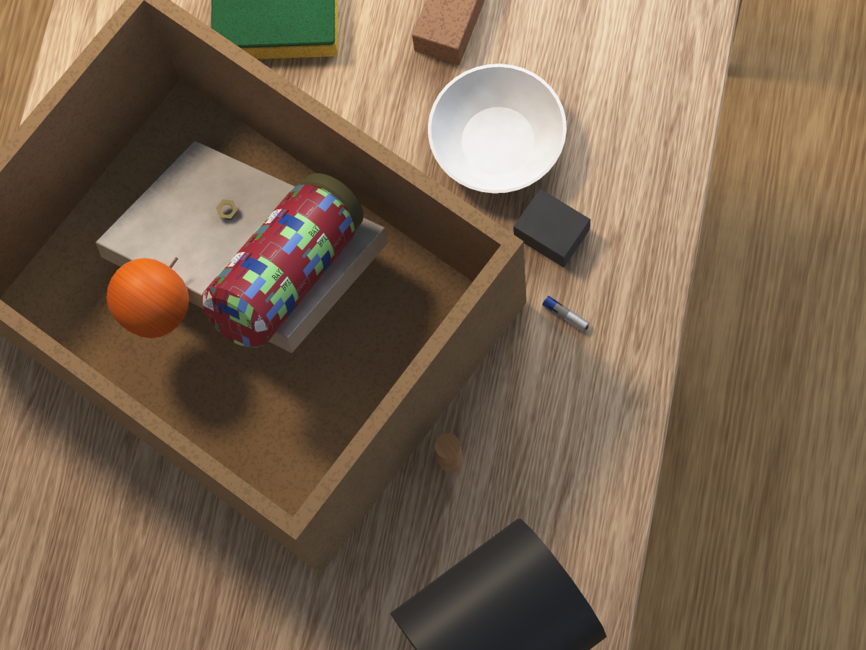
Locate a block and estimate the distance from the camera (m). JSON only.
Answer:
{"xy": [552, 227], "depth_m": 1.710}

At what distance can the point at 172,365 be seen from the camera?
67.85 inches

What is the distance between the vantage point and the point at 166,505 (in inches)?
66.59

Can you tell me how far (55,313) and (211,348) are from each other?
0.147m

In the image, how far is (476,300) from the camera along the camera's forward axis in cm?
154.9

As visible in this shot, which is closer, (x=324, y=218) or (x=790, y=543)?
(x=324, y=218)

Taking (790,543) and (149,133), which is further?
(790,543)

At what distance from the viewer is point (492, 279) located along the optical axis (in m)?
1.553

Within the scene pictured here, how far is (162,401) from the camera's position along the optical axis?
171.5 cm

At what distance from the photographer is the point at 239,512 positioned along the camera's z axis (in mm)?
1673

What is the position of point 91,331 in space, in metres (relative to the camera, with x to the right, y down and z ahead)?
(-0.306, 0.005, 1.737)

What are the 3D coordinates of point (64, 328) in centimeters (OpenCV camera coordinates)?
(-33.0, 0.4, 173.9)

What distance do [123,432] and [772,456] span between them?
36.92 inches

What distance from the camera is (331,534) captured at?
5.263 ft

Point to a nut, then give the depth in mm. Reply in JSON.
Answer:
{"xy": [226, 203], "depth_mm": 1689}

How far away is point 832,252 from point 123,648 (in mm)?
1136

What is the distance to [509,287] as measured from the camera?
162.1 centimetres

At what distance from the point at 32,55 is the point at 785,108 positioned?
0.984 meters

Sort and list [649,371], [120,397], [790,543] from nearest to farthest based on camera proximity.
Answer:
1. [120,397]
2. [649,371]
3. [790,543]
